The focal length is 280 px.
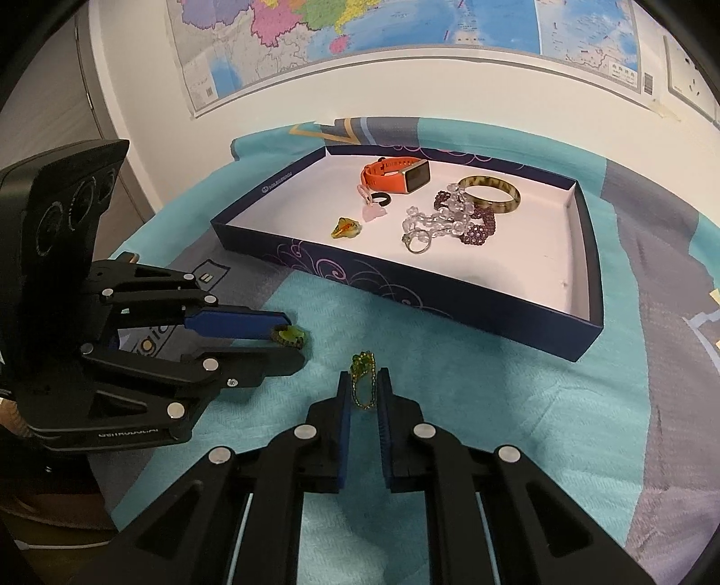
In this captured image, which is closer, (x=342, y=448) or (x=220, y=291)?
(x=342, y=448)

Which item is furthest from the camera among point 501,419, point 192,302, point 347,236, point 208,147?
point 208,147

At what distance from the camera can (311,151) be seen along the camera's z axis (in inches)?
16.41

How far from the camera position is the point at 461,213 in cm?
18.9

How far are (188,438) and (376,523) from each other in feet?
0.275

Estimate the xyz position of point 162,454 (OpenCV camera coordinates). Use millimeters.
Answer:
(-119, 85, 116)

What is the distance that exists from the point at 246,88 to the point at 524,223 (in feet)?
1.840

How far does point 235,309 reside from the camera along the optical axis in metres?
0.141

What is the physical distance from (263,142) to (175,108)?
1.465 feet

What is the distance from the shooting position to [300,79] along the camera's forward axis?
33.4cm

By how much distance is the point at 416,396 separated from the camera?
0.405ft

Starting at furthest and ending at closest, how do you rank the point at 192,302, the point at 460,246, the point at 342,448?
the point at 460,246, the point at 192,302, the point at 342,448

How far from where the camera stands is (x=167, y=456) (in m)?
0.116

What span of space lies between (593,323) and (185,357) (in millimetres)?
184

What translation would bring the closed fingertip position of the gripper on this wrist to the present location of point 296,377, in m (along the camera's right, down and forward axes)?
(-0.036, -0.002, 0.011)

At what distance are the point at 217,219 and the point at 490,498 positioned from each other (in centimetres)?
27.5

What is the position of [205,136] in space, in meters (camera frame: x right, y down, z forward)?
(-0.423, -0.476, 0.549)

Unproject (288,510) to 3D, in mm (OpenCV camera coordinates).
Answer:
(-17, 46, 50)

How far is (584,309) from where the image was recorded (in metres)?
0.118

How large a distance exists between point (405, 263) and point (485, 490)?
0.146 m

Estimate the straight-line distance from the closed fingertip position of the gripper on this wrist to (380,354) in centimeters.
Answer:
2.1

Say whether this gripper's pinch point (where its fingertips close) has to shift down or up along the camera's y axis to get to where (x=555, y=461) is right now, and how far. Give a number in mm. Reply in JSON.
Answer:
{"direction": "down", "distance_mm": 30}

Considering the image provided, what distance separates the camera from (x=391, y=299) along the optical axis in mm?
162

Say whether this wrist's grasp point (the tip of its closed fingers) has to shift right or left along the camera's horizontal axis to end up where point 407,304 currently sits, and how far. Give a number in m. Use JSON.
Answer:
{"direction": "right", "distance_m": 0.025}

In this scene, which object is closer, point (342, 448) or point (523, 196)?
point (342, 448)

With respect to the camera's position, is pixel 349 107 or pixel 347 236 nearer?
pixel 347 236

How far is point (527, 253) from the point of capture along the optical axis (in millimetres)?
170
